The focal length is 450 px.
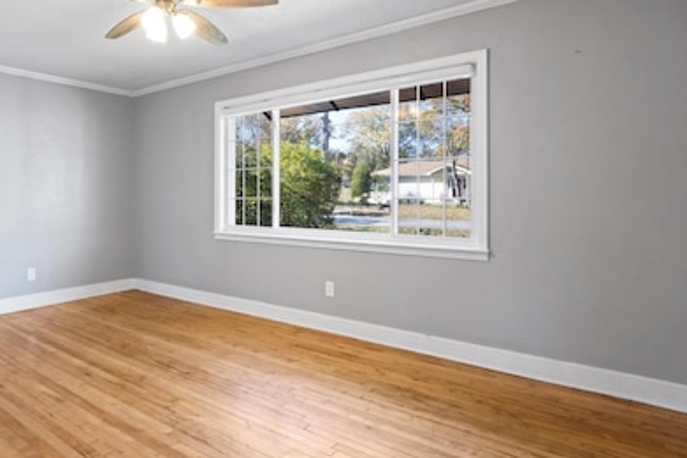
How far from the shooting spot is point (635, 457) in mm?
2418

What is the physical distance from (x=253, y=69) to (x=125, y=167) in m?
2.27

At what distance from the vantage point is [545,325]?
324 centimetres

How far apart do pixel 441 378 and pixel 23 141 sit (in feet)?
15.1

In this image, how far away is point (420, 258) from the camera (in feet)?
11.9

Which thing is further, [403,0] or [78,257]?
[78,257]

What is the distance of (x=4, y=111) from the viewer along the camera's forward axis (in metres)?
4.04

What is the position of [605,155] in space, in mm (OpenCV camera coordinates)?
(1536, -467, 3022)

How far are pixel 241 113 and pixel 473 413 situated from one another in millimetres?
3386

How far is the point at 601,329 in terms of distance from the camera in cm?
309

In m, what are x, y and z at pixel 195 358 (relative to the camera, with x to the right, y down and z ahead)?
(-1.12, 0.96, 3.26)

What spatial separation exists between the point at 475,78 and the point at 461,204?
92 cm

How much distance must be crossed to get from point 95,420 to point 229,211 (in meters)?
2.78

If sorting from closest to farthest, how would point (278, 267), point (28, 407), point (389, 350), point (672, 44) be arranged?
point (28, 407) < point (672, 44) < point (389, 350) < point (278, 267)

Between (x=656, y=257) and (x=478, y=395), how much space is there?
128 cm

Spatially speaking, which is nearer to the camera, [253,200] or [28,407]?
[28,407]

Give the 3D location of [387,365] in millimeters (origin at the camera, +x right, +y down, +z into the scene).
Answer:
(266, 956, 3357)

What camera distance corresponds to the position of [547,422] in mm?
2686

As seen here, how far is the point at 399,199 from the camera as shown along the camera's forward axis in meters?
3.77

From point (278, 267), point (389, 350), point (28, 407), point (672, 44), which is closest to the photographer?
point (28, 407)

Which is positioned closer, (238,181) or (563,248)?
(563,248)

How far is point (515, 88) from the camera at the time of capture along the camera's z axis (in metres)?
3.24

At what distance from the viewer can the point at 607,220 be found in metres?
3.04
